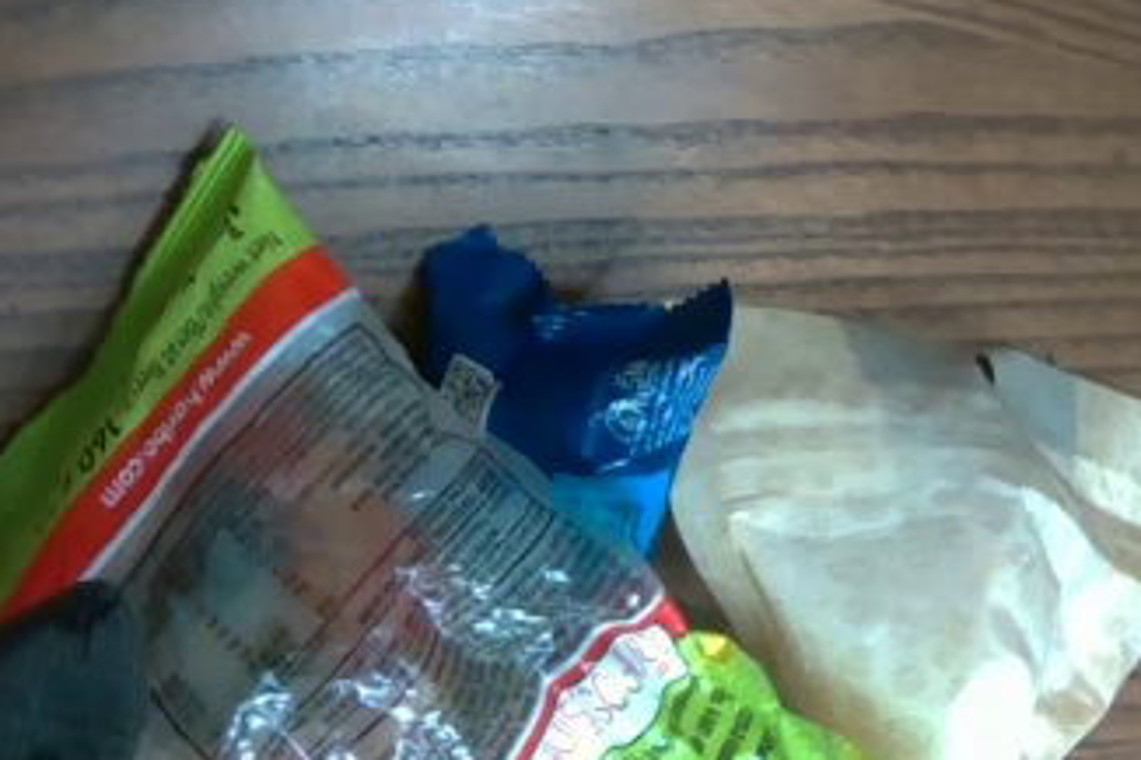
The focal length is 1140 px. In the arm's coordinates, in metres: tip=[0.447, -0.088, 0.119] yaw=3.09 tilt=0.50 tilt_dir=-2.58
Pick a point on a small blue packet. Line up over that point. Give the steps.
Small blue packet: at (582, 372)
Spot straight below the gripper: (464, 352)
Error right in the image ≈ 0.016 m
Error up in the image ≈ -0.001 m
Image right, in the arm's axes = (cos(yaw), sin(yaw)) = (cos(3.09), sin(3.09)) = (-0.999, 0.052)
Image up, in the arm's axes = (-sin(yaw), cos(yaw)) = (-0.052, -0.999)
Move = error right × image right + error up × image up = 0.016 × (-0.999, 0.052) + (-0.001) × (-0.052, -0.999) = (-0.016, 0.002) m
Goal = tip + move = (0.447, -0.088) + (-0.016, 0.002) = (0.431, -0.086) m
Distance to move = √((-0.016)² + 0.002²) = 0.016 m
Lined up before the move (within 0.02 m)? 0.016 < 0.02, so yes
